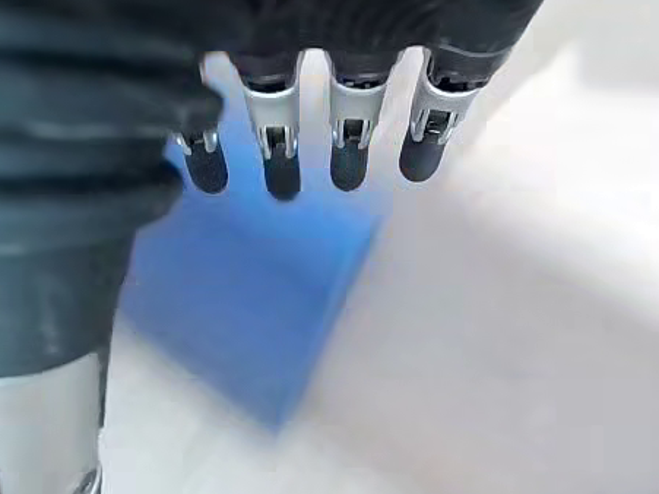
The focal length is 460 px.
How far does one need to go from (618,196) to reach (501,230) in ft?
0.154

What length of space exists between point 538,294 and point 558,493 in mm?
177

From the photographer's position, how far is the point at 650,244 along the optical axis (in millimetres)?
216

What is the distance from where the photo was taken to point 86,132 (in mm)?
44

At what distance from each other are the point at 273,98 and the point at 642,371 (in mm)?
234

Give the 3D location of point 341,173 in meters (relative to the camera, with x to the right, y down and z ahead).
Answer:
(0.004, -0.026, 0.171)

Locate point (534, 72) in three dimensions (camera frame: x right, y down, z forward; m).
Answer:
(0.077, -0.066, 0.198)

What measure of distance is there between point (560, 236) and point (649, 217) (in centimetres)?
3.2

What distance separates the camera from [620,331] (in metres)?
0.245

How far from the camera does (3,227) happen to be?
4.0 centimetres

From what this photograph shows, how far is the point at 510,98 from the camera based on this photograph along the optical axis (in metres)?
0.207

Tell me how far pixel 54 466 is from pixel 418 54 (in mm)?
205

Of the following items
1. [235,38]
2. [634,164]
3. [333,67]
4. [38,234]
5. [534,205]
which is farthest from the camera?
[534,205]

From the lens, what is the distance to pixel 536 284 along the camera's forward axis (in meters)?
0.250

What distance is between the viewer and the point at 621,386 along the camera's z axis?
0.862 ft

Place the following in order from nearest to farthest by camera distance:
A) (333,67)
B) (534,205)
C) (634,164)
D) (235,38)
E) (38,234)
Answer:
1. (38,234)
2. (235,38)
3. (333,67)
4. (634,164)
5. (534,205)

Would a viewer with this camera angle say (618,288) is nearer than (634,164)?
No

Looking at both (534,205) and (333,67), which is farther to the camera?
(534,205)

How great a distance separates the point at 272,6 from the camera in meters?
0.066

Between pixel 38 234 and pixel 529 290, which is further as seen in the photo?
pixel 529 290

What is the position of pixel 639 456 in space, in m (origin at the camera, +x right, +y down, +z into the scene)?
(0.175, 0.121, 0.285)

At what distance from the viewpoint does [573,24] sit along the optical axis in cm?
18.5

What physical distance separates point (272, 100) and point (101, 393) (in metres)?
0.091
